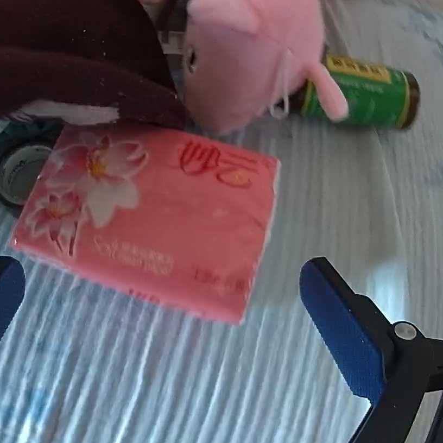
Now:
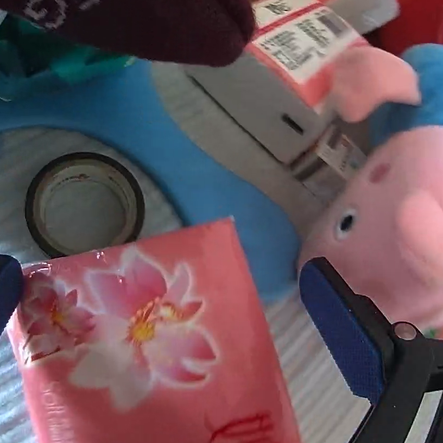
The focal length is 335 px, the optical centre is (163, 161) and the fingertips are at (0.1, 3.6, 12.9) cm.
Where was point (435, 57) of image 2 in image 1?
out of view
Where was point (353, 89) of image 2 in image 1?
out of view
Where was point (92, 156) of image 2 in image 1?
[14, 146]
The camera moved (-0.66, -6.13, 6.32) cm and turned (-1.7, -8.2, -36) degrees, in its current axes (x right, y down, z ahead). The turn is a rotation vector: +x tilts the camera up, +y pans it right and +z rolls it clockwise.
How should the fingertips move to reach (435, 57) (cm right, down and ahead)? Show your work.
In image 1: out of view, so can't triangulate
Estimated depth ≈ 13.5 cm
Right of the camera ≈ 15.4 cm
Down from the camera ≈ -5.9 cm
Offset = (right, down, depth) - fingertips = (15.4, -5.9, 13.5) - (0.1, 3.6, 12.9) = (15.3, -9.5, 0.6) cm
Is that point where the fingertips would close? no
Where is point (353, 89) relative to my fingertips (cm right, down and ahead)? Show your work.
In image 1: out of view, so can't triangulate
Estimated depth ≈ 13.7 cm
Right of the camera ≈ 9.0 cm
Down from the camera ≈ -3.4 cm
Offset = (right, down, depth) - fingertips = (9.0, -3.4, 13.7) - (0.1, 3.6, 12.9) = (8.9, -7.0, 0.8) cm
Is that point where the fingertips would close? no
